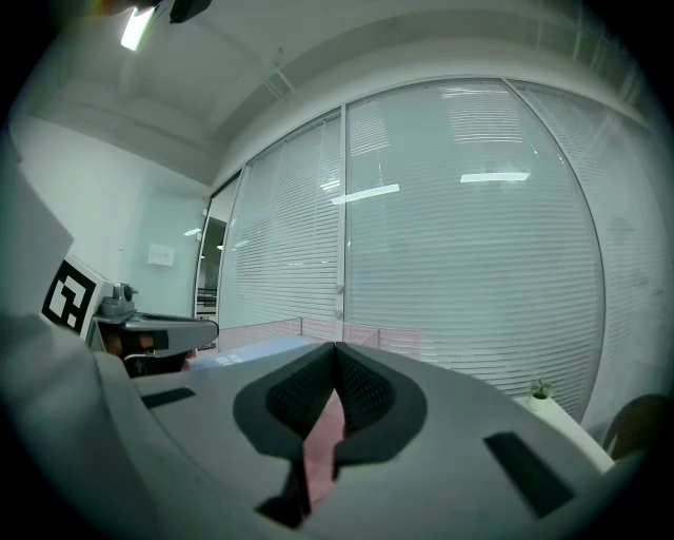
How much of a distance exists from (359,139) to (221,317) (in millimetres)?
1477

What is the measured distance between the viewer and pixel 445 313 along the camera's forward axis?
434 mm

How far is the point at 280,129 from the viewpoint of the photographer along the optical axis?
1040 mm

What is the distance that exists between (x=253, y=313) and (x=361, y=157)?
1.02 m

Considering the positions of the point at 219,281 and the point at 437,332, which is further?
the point at 219,281

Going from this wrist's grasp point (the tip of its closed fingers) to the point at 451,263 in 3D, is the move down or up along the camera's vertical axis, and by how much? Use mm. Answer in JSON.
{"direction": "up", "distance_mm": 63}

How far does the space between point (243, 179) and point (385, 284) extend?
4.846 ft

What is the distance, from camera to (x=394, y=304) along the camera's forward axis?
519 mm

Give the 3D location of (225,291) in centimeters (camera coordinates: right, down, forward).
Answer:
(-83.2, 18.8, 103.5)

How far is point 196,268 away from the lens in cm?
146.7

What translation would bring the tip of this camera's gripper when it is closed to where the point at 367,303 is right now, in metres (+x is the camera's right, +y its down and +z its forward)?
(0.114, 0.081, 0.459)

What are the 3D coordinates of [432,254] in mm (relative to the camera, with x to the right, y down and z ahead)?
(313, -39, 480)

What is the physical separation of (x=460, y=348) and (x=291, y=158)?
1330mm

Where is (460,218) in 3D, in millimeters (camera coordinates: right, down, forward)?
(412, -159, 444)

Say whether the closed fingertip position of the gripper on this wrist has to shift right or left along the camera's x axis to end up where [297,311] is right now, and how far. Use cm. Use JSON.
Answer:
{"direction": "left", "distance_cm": 17.8}

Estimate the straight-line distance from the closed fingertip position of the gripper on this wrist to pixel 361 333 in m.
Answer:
0.26

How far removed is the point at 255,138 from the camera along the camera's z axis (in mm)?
1249

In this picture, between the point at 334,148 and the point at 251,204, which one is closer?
the point at 334,148

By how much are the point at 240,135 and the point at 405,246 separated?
247.2 cm

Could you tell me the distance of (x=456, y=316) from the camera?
41.7cm

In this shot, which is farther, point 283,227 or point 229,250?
point 229,250

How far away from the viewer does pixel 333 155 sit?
0.76 m

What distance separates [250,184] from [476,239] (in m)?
1.50

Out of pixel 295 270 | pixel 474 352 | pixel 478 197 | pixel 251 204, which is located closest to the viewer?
pixel 474 352

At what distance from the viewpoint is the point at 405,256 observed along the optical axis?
0.52m

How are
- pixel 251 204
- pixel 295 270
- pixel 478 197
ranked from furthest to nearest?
pixel 251 204 > pixel 295 270 > pixel 478 197

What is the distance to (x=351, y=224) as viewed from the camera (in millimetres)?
642
